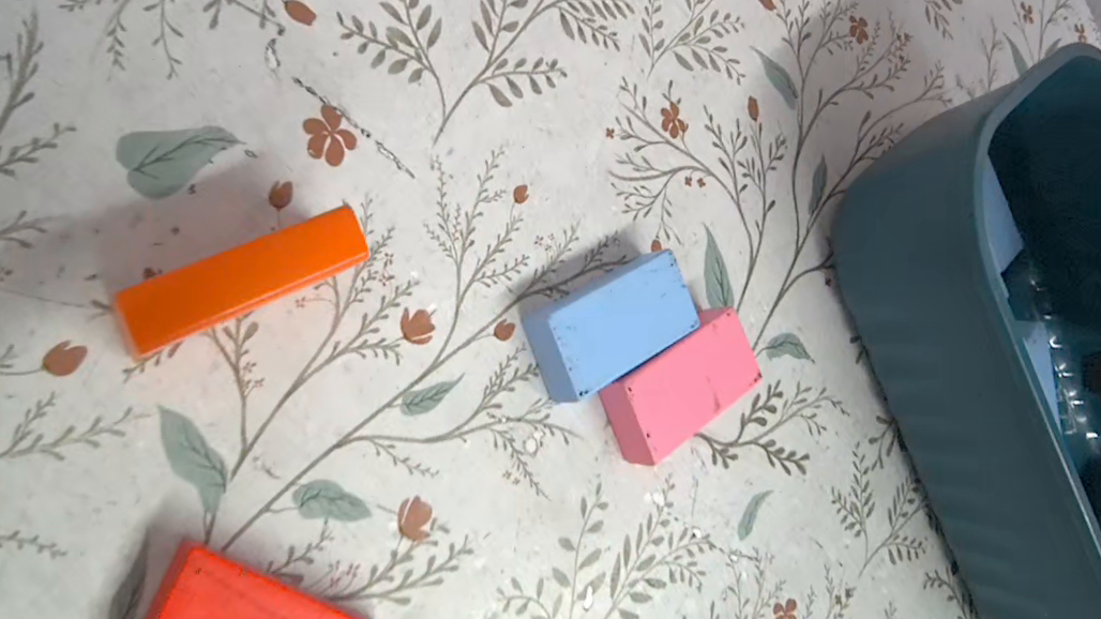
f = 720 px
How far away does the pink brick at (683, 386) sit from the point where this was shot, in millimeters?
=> 252 mm
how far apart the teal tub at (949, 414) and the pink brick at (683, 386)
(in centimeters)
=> 12.7 cm
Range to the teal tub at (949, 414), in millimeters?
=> 290 mm
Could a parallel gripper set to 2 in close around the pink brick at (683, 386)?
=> Yes
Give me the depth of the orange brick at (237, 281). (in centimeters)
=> 17.7 cm
